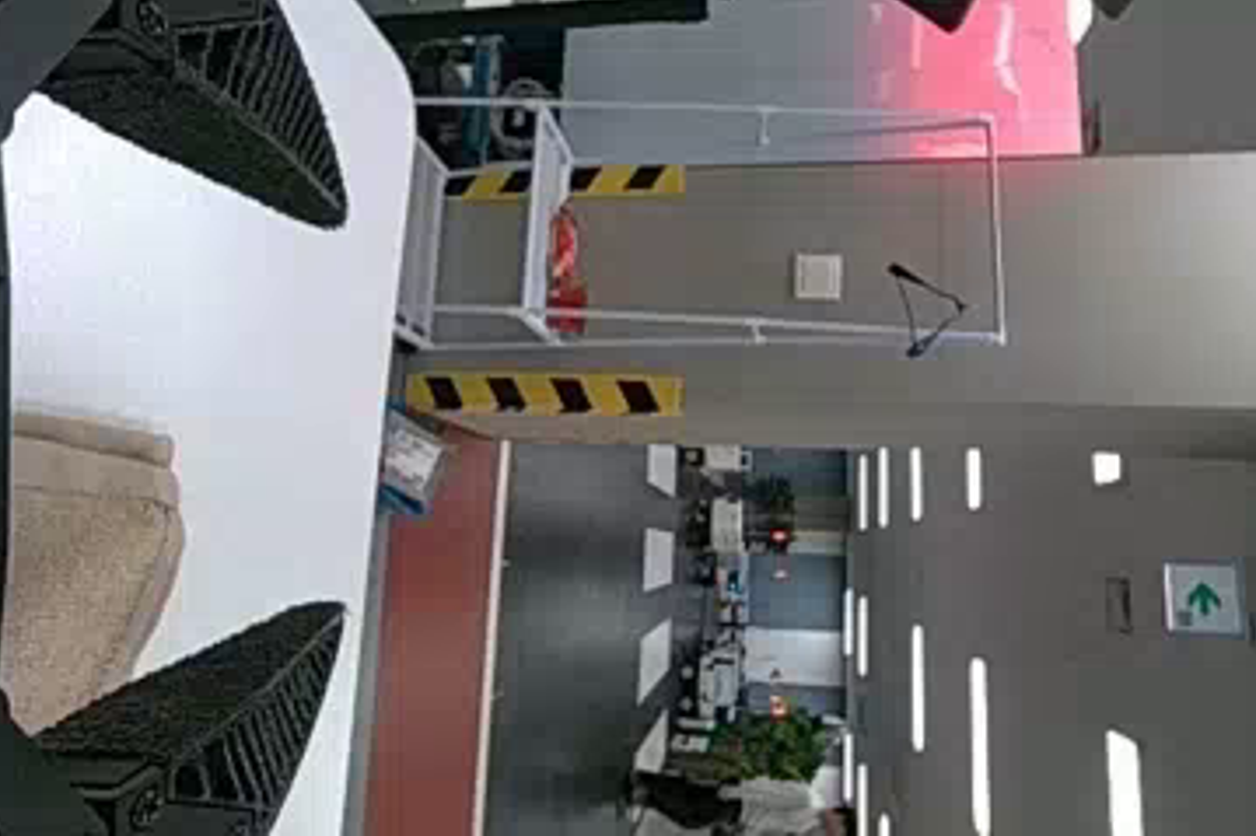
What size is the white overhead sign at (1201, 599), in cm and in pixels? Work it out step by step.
Real size ≈ 24.4 cm
Edges: (1166, 599), (1243, 599)
Size in pixels = 1243 − 1166 = 77 px
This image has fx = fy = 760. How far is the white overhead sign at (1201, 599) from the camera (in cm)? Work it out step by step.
Distance = focal length × real size ÷ size in pixels = 760 × 24.4 ÷ 77 = 240.8 cm
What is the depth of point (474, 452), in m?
2.839
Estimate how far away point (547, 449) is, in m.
3.718
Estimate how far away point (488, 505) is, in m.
2.989
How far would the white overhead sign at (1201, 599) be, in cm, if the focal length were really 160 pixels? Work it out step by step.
Distance = focal length × real size ÷ size in pixels = 160 × 24.4 ÷ 77 = 50.7 cm
